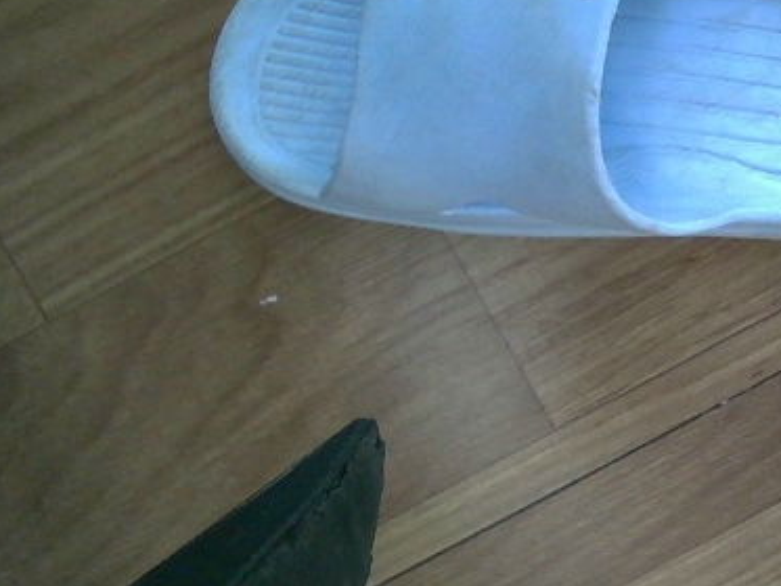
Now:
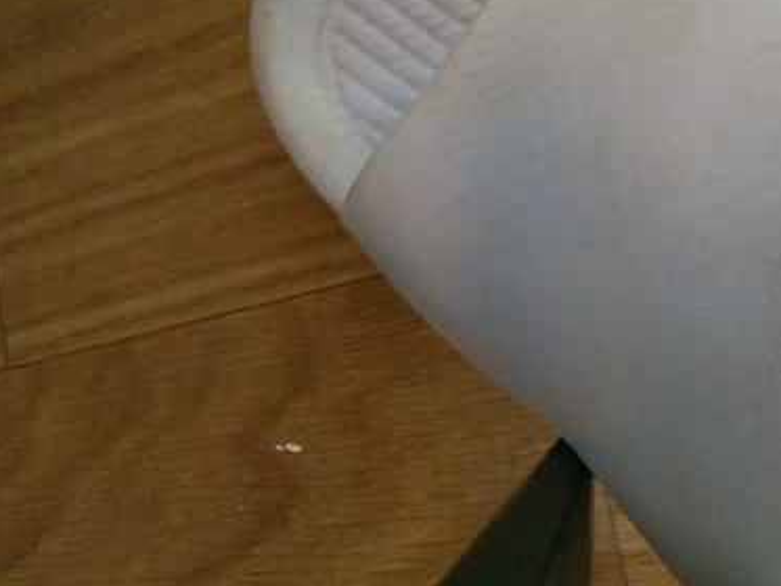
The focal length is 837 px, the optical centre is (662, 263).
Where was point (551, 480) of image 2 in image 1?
on the gripper
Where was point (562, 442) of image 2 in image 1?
on the gripper
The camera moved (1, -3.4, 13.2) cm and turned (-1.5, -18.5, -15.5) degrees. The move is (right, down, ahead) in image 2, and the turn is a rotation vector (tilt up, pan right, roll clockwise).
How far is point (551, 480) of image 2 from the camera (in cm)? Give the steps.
In image 1: it moves with the camera, so can't triangulate
Depth ≈ 8.4 cm
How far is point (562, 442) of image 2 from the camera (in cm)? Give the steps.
In image 1: it moves with the camera, so can't triangulate
Depth ≈ 8.9 cm
